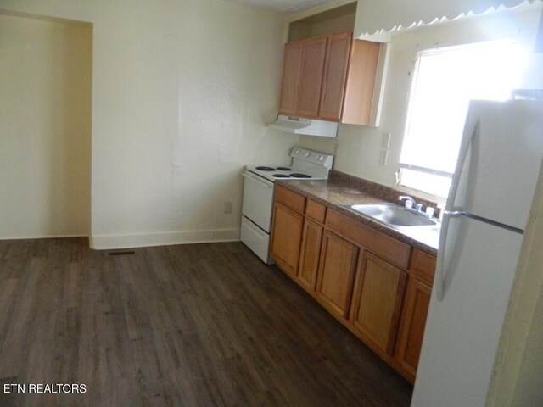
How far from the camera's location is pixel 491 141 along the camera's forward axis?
1517 mm

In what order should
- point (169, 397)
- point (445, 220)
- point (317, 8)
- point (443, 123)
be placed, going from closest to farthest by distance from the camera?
point (445, 220), point (169, 397), point (443, 123), point (317, 8)

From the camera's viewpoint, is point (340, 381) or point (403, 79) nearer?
point (340, 381)

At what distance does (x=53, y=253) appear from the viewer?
151 inches

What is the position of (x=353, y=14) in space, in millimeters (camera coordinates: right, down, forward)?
(770, -1776, 3816)

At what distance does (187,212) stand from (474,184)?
3279 millimetres

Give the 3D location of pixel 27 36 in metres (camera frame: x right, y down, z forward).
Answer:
(-2.26, -1.56, 3.77)

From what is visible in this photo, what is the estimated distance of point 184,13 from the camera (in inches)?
155

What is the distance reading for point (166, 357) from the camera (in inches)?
95.7

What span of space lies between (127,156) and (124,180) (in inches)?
9.4

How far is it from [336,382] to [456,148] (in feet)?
5.52

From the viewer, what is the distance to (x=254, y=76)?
4.36 m

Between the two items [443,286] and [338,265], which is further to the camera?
[338,265]

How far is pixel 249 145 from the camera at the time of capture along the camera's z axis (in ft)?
14.8

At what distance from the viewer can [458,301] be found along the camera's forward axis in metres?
1.64

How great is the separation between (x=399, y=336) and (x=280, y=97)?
9.63ft

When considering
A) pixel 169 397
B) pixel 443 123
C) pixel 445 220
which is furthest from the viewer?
pixel 443 123

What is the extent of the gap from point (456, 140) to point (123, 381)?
2517mm

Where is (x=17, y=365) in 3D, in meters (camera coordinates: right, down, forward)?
(-1.39, 0.89, 2.22)

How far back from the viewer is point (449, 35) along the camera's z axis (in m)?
2.73

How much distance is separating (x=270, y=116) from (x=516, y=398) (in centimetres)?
414

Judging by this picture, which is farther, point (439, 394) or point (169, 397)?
point (169, 397)

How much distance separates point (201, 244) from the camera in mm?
4445
